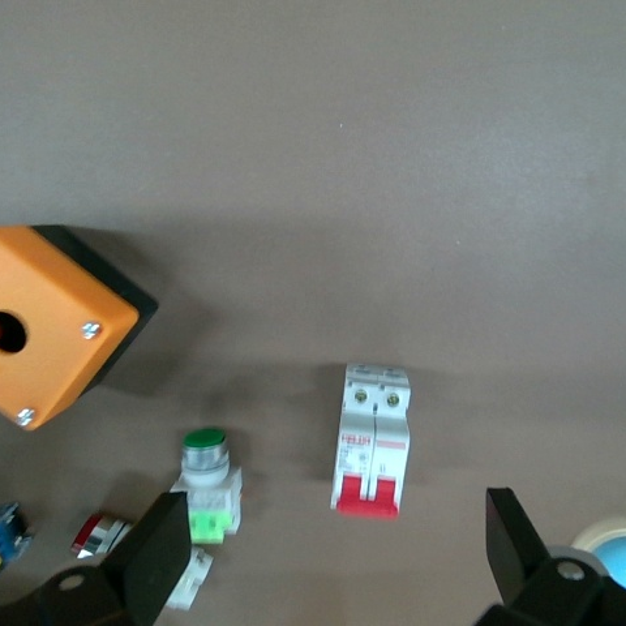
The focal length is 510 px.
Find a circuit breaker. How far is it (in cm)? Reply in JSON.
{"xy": [372, 440], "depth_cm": 25.6}
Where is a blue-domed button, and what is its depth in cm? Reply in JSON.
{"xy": [622, 554], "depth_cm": 31.9}
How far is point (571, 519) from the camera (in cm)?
34.0
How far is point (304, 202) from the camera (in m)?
0.293
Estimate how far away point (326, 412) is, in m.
0.321
